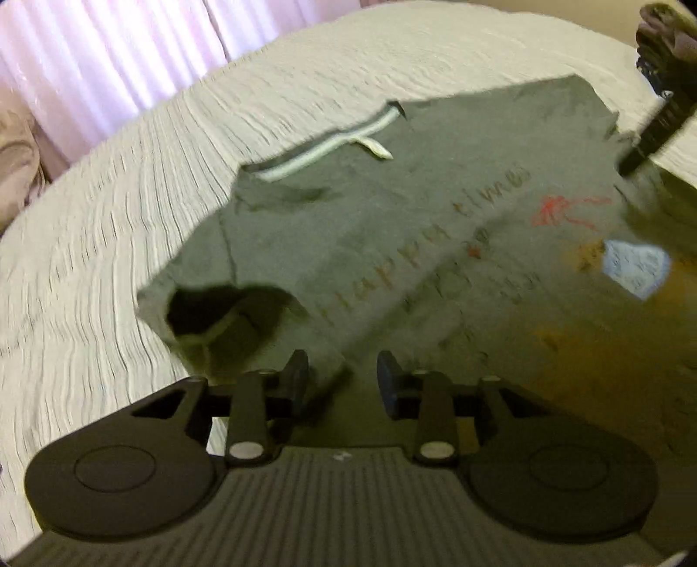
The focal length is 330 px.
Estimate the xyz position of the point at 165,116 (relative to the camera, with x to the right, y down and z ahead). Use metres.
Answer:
(-0.442, -0.391, 0.624)

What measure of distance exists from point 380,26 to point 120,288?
849 millimetres

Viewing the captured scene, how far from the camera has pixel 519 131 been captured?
0.26m

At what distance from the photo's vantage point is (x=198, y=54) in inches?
41.82

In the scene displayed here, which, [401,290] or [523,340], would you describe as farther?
[401,290]

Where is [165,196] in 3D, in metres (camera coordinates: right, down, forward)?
(-0.224, -0.100, 0.345)

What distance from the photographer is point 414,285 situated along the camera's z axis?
0.19m

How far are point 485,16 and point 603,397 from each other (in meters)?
0.98

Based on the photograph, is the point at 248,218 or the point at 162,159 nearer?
the point at 248,218

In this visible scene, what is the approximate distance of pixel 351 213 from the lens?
0.23m

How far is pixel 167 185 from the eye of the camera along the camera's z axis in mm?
362

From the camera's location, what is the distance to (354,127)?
302 millimetres

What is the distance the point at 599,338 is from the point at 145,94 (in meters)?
1.62

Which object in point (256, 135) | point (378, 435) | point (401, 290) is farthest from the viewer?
point (256, 135)

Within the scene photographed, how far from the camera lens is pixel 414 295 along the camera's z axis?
7.20 inches

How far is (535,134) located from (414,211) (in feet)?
0.53

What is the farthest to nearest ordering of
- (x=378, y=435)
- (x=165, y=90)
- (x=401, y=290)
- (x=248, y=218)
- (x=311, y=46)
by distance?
1. (x=165, y=90)
2. (x=311, y=46)
3. (x=248, y=218)
4. (x=401, y=290)
5. (x=378, y=435)

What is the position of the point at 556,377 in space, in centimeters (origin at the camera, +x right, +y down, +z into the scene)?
(10.3, 4.9, 12.9)

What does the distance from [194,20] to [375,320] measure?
1.52m

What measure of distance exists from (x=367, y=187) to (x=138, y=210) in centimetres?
29.9

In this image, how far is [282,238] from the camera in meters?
0.23

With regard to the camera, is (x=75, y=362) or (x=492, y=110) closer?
(x=75, y=362)

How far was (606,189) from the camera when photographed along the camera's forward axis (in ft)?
0.62
